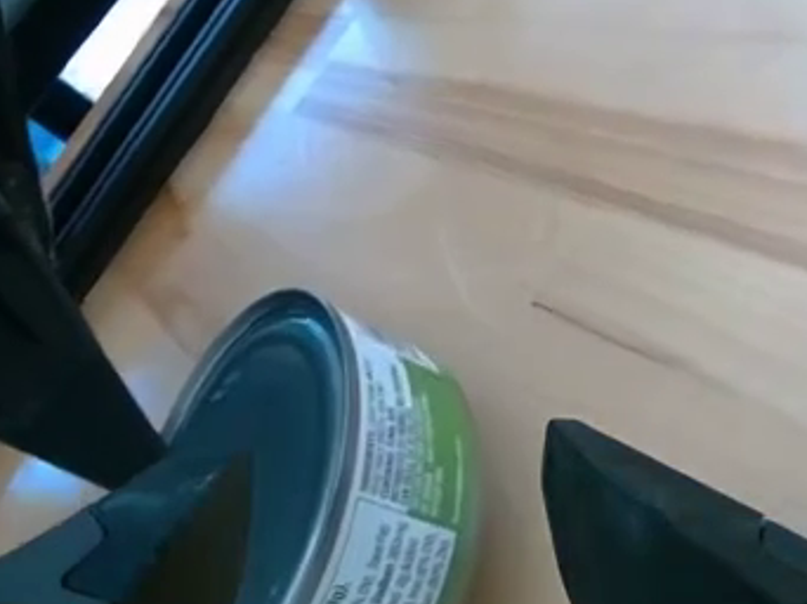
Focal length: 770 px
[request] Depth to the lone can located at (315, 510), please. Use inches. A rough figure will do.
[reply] 5
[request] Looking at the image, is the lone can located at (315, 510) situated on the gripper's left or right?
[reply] left
